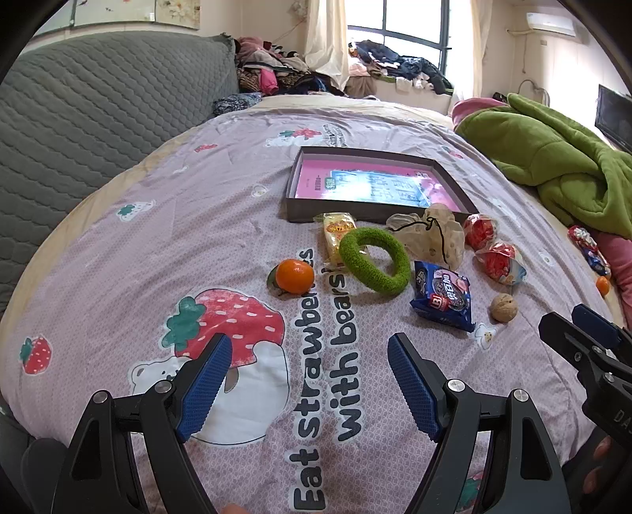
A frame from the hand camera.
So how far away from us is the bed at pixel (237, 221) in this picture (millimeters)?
316 mm

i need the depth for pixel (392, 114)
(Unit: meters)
0.998 m

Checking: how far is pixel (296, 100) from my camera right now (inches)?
47.1 in

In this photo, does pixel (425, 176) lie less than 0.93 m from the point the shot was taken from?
yep

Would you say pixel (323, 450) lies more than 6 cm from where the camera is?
yep

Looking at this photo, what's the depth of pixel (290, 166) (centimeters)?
44.6 cm

